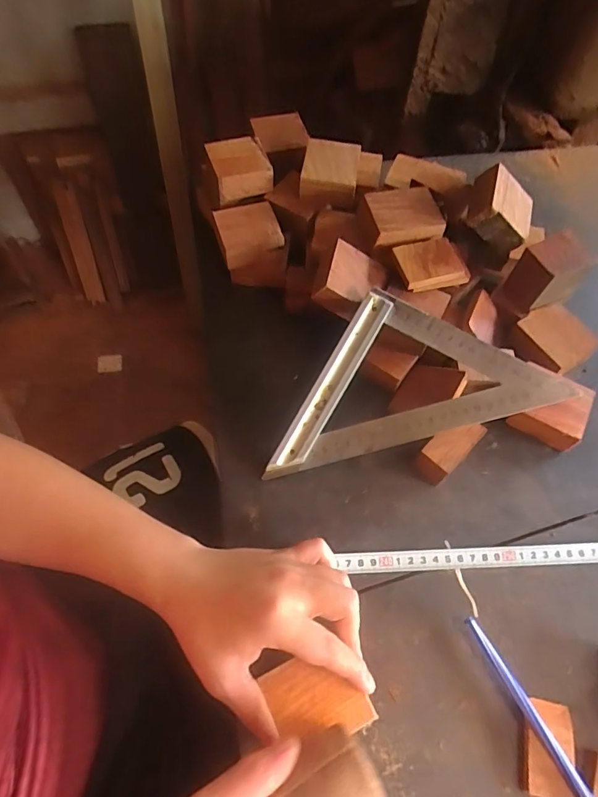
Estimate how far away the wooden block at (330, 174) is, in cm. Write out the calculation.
Edge pixels: (330, 140), (320, 210)
Actual span ~ 7.0 cm
Span in the image = sqrt((330 - 320)**2 + (210 - 140)**2) = 71 px
Focal length ~ 470 px
Distance from the camera = focal length * actual span / span in the image = 470 * 7.0 / 71 = 46.3 cm
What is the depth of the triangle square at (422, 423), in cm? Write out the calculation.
Edge pixels: (265, 467), (578, 387)
Actual span ~ 27.5 cm
Span in the image = sqrt((578 - 265)**2 + (467 - 387)**2) = 323 px
Distance from the camera = focal length * actual span / span in the image = 470 * 27.5 / 323 = 40.0 cm
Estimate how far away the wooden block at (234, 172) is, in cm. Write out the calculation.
Edge pixels: (232, 138), (242, 202)
Actual span ~ 6.5 cm
Span in the image = sqrt((242 - 232)**2 + (202 - 138)**2) = 65 px
Distance from the camera = focal length * actual span / span in the image = 470 * 6.5 / 65 = 47.0 cm
